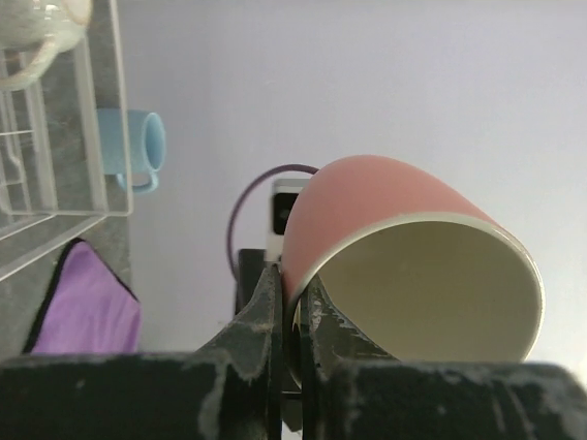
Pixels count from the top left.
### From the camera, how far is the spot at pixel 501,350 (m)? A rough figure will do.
0.13 metres.

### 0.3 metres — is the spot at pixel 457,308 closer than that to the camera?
Yes.

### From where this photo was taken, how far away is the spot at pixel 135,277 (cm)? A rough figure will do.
81 centimetres.

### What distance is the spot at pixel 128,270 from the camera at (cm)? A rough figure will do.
74 centimetres.

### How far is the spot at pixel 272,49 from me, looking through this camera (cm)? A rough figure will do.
72 centimetres.

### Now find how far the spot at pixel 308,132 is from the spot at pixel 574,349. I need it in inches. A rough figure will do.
28 inches.

